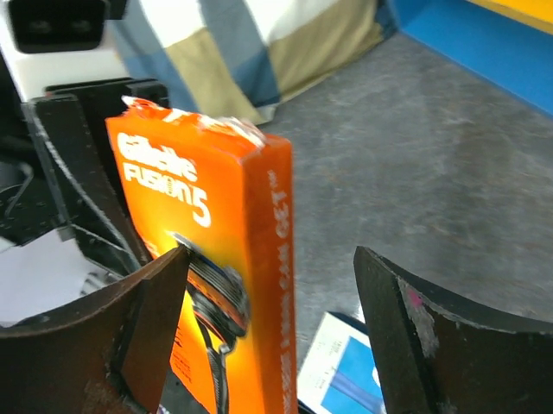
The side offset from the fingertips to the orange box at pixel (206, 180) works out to 2.2 cm left.
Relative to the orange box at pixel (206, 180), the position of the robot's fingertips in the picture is lower.
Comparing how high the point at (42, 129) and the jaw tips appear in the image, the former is higher.
